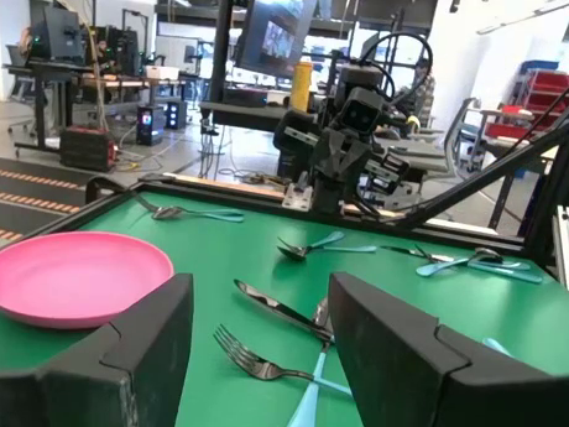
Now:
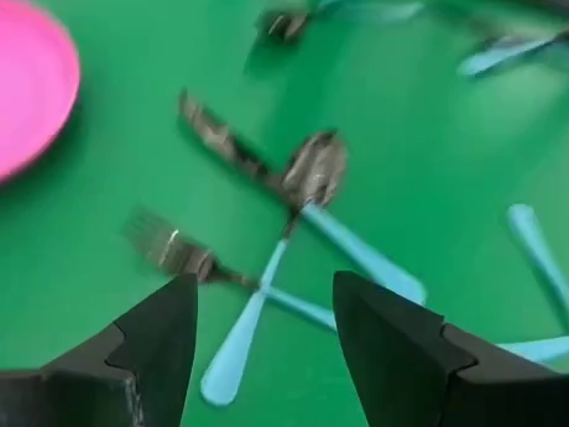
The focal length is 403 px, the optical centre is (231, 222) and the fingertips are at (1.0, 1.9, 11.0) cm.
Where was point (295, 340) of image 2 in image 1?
[348, 410]
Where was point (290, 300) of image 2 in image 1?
[337, 385]
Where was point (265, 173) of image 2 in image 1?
[300, 321]
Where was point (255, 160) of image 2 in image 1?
[291, 313]
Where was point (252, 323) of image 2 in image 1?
[314, 400]
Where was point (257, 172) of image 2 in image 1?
[295, 318]
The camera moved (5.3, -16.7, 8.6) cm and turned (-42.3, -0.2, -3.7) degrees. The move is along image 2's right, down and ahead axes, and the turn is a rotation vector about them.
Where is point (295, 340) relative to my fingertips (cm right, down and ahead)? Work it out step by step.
In image 1: (348, 410)
Lens distortion: small
With the camera's turn undone = (348, 410) rotated by (42.3, 0.2, 3.7) degrees = (341, 104)
Disparity in y = 104 − 340 = -236 px
Pixels from centre = 104 − 222 = -118 px
Depth = (focal length × move down − pixels from centre × move ahead) ÷ disparity = (403 × (-16.7) − (-118) × 8.6) ÷ (-236) = (-6730.1 − (-1014.8)) ÷ (-236) = -5715.3 ÷ (-236) = 24.2 cm
Right of the camera = (x − centre x) × depth ÷ focal length = (295 − 231) × 24.2 ÷ 403 = 3.8 cm
Down from the camera = (y − centre y) × depth ÷ focal length = (340 − 222) × 24.2 ÷ 403 = 7.1 cm
Offset = (right, down, depth) − fingertips = (3.8, 7.1, 24.2) − (1.0, 1.9, 11.0) = (2.8, 5.2, 13.2) cm
Between the fingers? no
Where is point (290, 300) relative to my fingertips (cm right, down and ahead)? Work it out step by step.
In image 1: (337, 385)
Lens distortion: small
With the camera's turn undone = (337, 385) rotated by (42.3, 0.2, 3.7) degrees = (336, 80)
Disparity in y = 80 − 300 = -220 px
Pixels from centre = 80 − 222 = -142 px
Depth = (focal length × move down − pixels from centre × move ahead) ÷ disparity = (403 × (-16.7) − (-142) × 8.6) ÷ (-220) = (-6730.1 − (-1221.2)) ÷ (-220) = -5508.9 ÷ (-220) = 25.0 cm
Right of the camera = (x − centre x) × depth ÷ focal length = (290 − 231) × 25.0 ÷ 403 = 3.7 cm
Down from the camera = (y − centre y) × depth ÷ focal length = (300 − 222) × 25.0 ÷ 403 = 4.8 cm
Offset = (right, down, depth) − fingertips = (3.7, 4.8, 25.0) − (1.0, 1.9, 11.0) = (2.7, 2.9, 14.0) cm
Between the fingers? no
